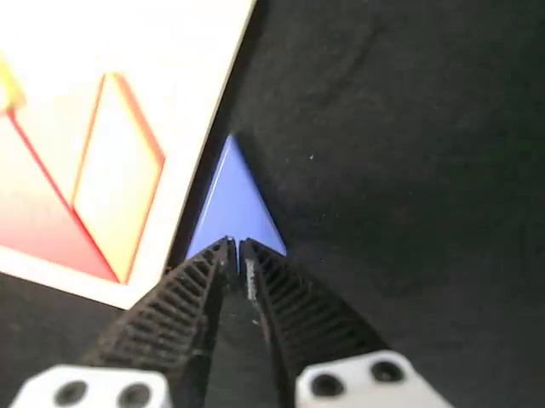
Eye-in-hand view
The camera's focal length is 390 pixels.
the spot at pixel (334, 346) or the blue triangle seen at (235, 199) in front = the spot at pixel (334, 346)
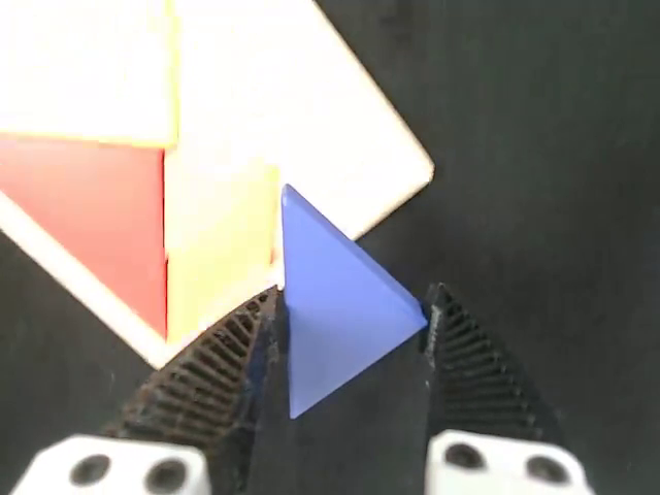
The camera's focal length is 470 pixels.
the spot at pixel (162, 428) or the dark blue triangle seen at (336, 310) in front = the spot at pixel (162, 428)
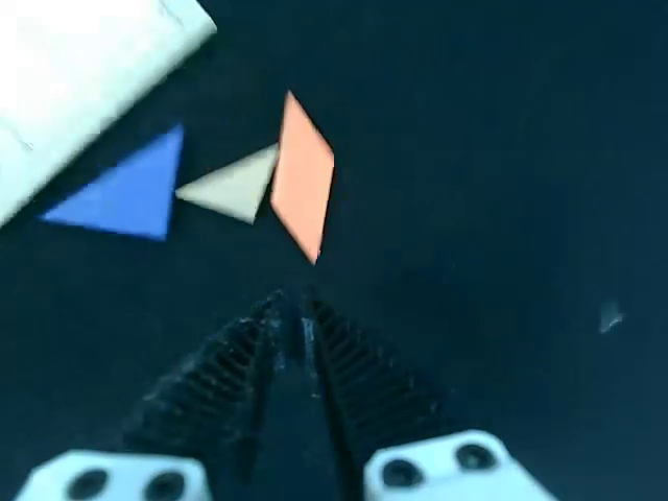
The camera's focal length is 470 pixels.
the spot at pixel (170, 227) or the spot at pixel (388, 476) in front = the spot at pixel (388, 476)
